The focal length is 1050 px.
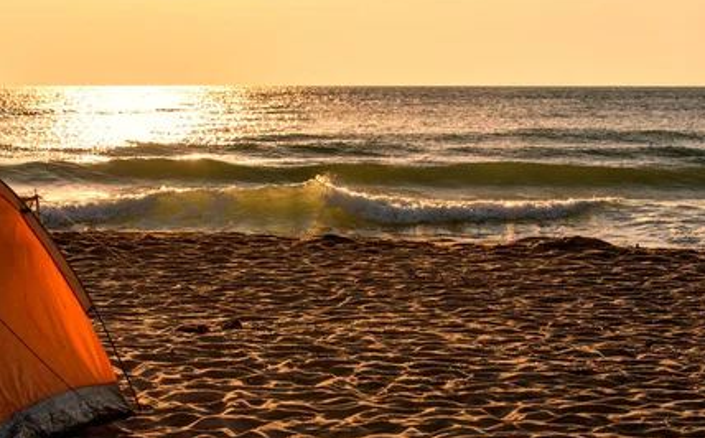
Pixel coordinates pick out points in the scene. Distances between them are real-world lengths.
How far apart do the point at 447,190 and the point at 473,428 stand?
2033 cm

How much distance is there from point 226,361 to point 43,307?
6.62ft

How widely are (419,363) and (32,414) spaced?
3125 mm

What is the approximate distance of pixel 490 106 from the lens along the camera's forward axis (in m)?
74.0

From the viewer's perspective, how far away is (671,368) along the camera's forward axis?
315 inches

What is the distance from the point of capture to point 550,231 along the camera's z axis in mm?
17877

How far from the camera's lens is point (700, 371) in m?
7.91

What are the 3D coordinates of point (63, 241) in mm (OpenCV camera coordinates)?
(-3813, 292, 13625)

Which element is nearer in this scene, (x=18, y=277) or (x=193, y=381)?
(x=18, y=277)

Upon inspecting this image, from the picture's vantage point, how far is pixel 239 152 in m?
37.3

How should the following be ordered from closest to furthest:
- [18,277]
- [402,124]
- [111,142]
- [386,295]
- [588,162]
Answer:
[18,277]
[386,295]
[588,162]
[111,142]
[402,124]

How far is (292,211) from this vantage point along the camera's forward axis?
19805mm

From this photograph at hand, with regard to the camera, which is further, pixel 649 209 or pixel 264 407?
pixel 649 209

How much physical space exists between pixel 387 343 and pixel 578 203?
1281 centimetres

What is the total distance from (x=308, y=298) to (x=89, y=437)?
4.30 m

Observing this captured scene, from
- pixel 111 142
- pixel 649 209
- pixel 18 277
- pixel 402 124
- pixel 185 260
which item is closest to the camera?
pixel 18 277

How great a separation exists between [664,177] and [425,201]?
10.7 metres

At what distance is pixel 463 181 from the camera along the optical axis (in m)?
28.0

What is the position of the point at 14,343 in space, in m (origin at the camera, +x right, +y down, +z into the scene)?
(-1.96, 0.72, 5.95)

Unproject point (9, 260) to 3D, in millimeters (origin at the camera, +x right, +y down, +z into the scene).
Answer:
(-2048, 250, 6141)

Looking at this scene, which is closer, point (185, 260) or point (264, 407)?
point (264, 407)

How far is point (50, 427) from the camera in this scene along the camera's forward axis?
602cm

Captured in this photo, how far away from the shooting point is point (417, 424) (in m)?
6.57
